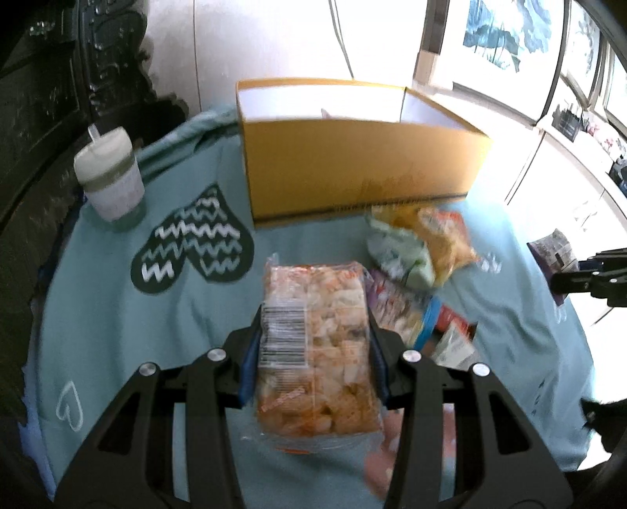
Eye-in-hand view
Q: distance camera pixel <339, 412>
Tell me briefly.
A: It's about 7.3 centimetres away.
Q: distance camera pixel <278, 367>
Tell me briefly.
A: It's about 8.2 centimetres away.
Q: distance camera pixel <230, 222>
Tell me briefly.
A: It's about 25.5 centimetres away.
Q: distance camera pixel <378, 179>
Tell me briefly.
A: It's about 24.2 centimetres away.
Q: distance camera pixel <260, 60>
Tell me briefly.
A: It's about 34.1 centimetres away.
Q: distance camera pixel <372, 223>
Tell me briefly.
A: It's about 19.6 centimetres away.
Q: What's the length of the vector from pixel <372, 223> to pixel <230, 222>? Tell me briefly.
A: About 15.4 centimetres apart.
